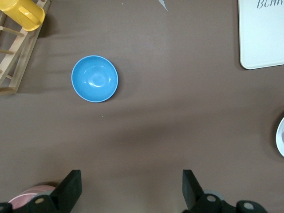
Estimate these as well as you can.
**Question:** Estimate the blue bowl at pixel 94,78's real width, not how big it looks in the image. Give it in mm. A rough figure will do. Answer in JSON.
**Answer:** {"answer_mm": 137}

